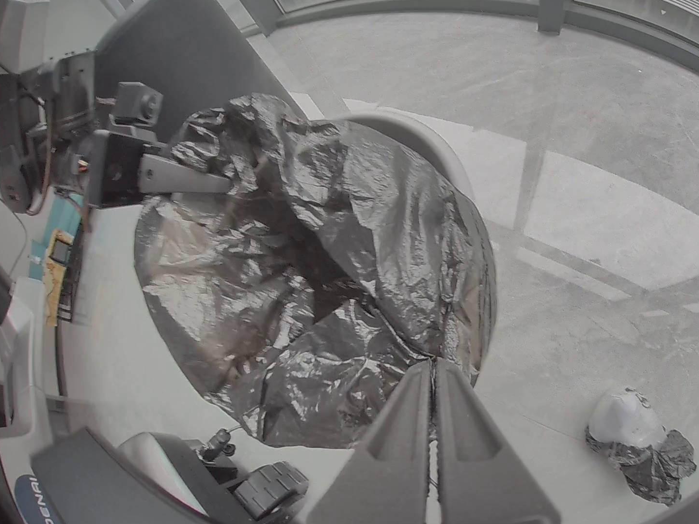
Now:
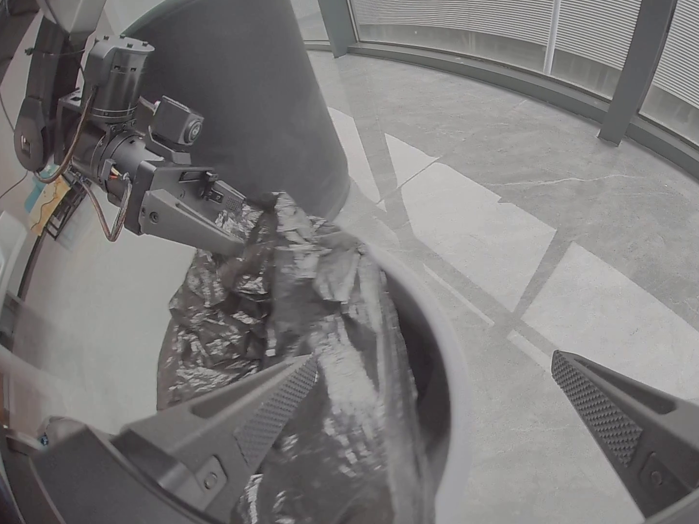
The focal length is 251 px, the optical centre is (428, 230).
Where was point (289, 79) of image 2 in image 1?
[233, 57]
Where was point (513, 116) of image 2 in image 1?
[452, 33]
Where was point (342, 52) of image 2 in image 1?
[272, 29]
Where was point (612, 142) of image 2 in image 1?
[553, 31]
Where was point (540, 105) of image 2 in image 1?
[476, 17]
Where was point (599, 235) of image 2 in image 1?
[555, 113]
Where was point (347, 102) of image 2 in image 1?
[292, 72]
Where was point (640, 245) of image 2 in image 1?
[596, 113]
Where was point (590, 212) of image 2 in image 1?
[542, 95]
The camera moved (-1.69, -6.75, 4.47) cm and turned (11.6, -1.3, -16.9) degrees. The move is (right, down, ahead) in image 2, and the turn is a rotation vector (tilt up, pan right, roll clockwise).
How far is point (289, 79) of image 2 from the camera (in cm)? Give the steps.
In image 1: (233, 57)
Lens distortion: too large to triangulate
Depth ≈ 28.3 cm
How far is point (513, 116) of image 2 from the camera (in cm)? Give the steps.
In image 1: (452, 33)
Lens distortion: too large to triangulate
Depth ≈ 69.1 cm
